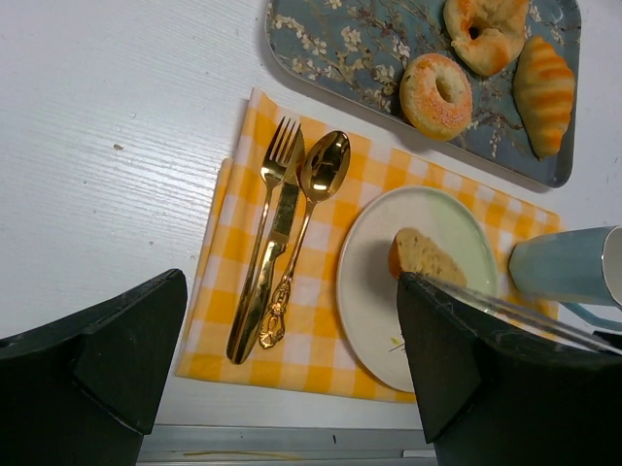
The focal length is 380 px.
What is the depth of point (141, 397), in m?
0.11
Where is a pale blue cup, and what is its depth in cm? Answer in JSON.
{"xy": [567, 266], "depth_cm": 39.5}
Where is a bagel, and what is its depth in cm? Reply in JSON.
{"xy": [484, 28], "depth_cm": 45.0}
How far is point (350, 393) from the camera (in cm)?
35.4
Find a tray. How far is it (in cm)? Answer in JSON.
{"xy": [351, 48], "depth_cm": 39.0}
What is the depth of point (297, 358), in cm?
33.7
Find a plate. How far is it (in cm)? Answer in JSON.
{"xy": [365, 283], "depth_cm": 37.0}
